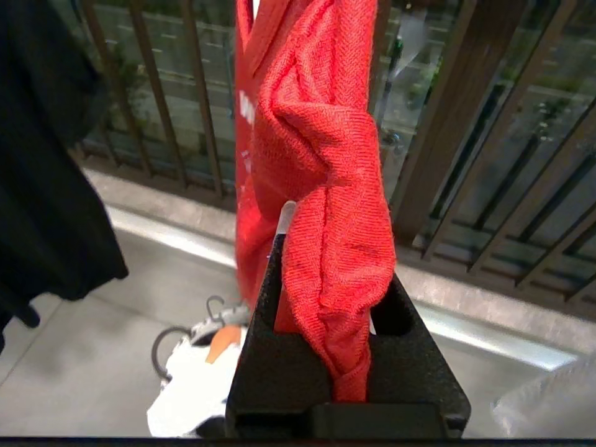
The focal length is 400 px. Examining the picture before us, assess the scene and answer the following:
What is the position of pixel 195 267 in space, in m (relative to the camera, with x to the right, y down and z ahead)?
(-0.347, 0.147, 1.351)

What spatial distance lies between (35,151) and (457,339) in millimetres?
1172

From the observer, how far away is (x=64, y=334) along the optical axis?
122.4cm

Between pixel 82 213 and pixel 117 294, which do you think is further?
pixel 117 294

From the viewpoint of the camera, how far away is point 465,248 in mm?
1058

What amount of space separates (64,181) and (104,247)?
0.177 meters

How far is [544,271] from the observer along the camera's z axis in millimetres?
1029

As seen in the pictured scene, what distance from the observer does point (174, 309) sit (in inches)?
49.94

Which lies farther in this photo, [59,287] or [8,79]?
[59,287]

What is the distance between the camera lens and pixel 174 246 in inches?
54.24

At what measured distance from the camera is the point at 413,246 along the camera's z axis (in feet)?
3.635

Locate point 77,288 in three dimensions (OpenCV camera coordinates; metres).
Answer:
(-0.446, 0.131, 0.797)

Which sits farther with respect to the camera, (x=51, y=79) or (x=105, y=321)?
(x=105, y=321)

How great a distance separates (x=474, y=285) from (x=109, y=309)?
1095 millimetres

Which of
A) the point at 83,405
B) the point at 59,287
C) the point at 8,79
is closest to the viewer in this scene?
the point at 8,79

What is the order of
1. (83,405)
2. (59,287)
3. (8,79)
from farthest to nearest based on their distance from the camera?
(83,405) > (59,287) > (8,79)

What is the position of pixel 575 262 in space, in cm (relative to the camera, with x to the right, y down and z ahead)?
(67.0, 9.4, 97.9)

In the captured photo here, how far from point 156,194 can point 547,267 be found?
1114 millimetres

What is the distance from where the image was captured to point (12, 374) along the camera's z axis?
3.787 ft

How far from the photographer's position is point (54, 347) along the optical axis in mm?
1201

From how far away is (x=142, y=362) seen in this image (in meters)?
1.179

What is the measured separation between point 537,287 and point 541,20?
0.683 meters

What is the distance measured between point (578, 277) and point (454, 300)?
298 millimetres
